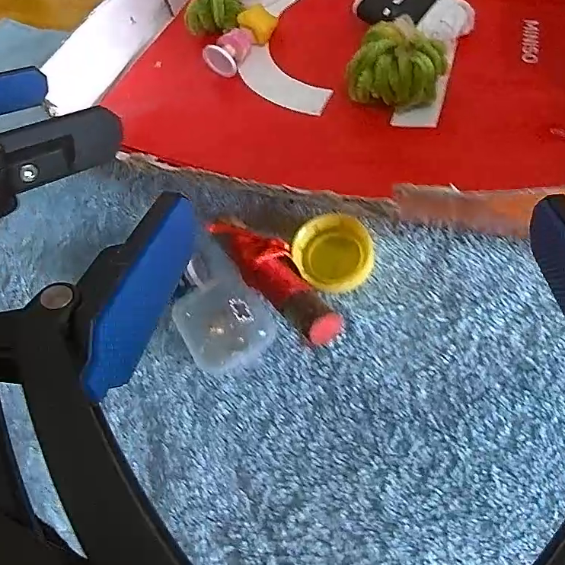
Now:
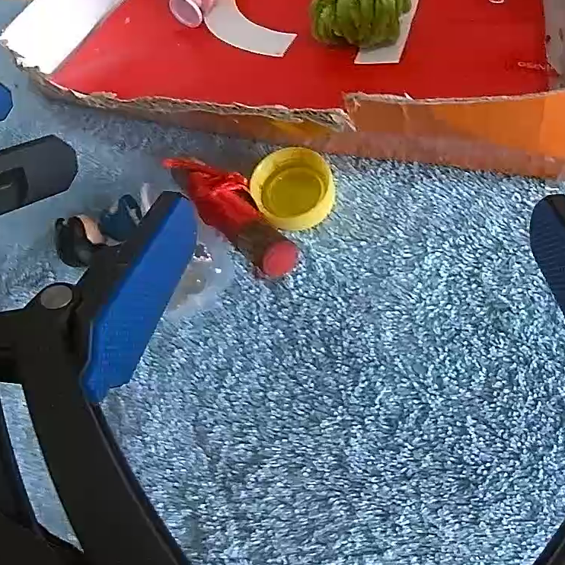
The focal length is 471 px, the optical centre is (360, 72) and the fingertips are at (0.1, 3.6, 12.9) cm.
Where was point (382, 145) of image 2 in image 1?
[420, 215]
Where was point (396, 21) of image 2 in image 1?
[433, 85]
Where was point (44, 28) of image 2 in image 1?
[75, 73]
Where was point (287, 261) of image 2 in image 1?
[332, 330]
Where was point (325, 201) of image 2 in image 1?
[364, 266]
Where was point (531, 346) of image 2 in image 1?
[553, 403]
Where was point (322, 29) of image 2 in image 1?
[360, 91]
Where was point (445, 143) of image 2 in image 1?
[483, 219]
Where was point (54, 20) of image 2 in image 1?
[84, 64]
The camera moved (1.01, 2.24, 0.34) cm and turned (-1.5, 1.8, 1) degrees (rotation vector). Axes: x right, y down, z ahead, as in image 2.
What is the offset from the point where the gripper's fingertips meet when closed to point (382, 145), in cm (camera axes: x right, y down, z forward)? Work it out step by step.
Match in image 1: (420, 215)
Lens distortion: too large to triangulate
Estimated depth: about 17.1 cm
Right of the camera = (x - centre x) * depth / focal length = (382 - 360) * 17.1 / 471 = 0.8 cm
Down from the camera = (y - centre y) * depth / focal length = (145 - 72) * 17.1 / 471 = 2.7 cm
From the fingertips = (right, down, depth) - fingertips = (0.8, 2.7, 17.1) - (0.1, 3.6, 12.9) = (0.7, -0.9, 4.2) cm
If I closed now, would that point be between the fingertips? no
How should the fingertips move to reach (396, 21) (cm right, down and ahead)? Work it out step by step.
Match in image 1: (433, 85)
Lens distortion: small
Corrected for the turn = (433, 85) rotated by (1.5, -1.8, -1) degrees = (418, 71)
Shift in y = 71 - 21 = 50 px
Pixels from centre = 71 - 72 = -1 px
Depth = (focal length * move down - pixels from centre * move ahead) / shift = (471 * 2.24 - (-1) * 0.34) / 50 = (1055.04 - (-0.34)) / 50 = 1055.38 / 50 = 21.1 cm
Right of the camera = (x - centre x) * depth / focal length = (396 - 360) * 21.1 / 471 = 1.6 cm
Down from the camera = (y - centre y) * depth / focal length = (21 - 72) * 21.1 / 471 = -2.3 cm
From the fingertips = (right, down, depth) - fingertips = (1.6, -2.3, 21.1) - (0.1, 3.6, 12.9) = (1.5, -5.9, 8.2) cm
If I closed now, would that point be between the fingertips? no
